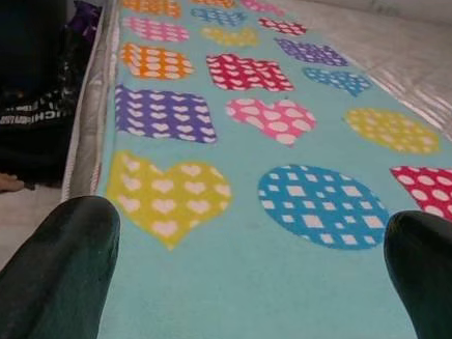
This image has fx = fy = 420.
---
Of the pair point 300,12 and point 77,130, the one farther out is point 300,12.
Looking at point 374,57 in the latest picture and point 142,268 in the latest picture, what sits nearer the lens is point 142,268 in the latest picture.
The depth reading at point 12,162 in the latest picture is 0.929 m.
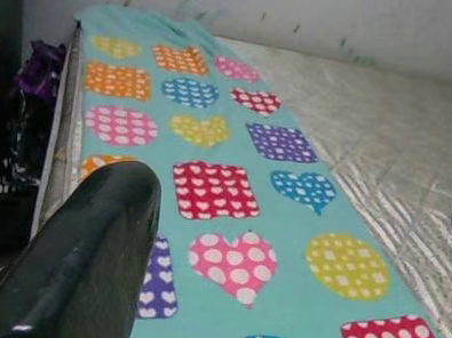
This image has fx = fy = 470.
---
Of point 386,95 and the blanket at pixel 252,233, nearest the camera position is the blanket at pixel 252,233.
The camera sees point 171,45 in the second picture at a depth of 1.159 m.
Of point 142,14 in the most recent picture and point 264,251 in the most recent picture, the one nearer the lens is point 264,251 in the most recent picture.
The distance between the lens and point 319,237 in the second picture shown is 0.704 m.
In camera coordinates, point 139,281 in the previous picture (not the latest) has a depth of 0.273 m.
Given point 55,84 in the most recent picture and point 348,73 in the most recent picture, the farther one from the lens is point 348,73 in the most recent picture.
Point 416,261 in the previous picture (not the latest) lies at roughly 0.088 m from the camera.
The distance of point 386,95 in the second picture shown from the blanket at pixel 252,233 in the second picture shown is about 0.858 m.
